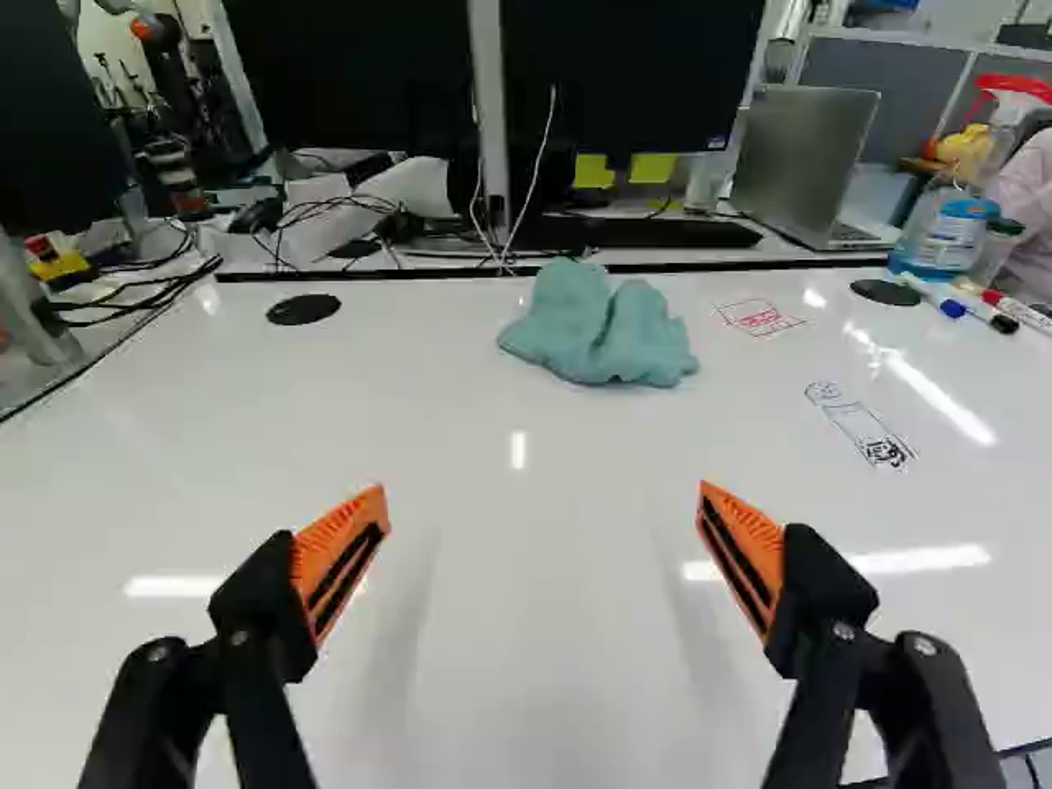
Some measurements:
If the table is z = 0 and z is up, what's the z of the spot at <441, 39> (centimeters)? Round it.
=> 27
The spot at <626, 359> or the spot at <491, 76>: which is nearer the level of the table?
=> spot at <626, 359>
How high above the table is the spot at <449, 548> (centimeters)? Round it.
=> 0
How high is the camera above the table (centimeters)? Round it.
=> 24
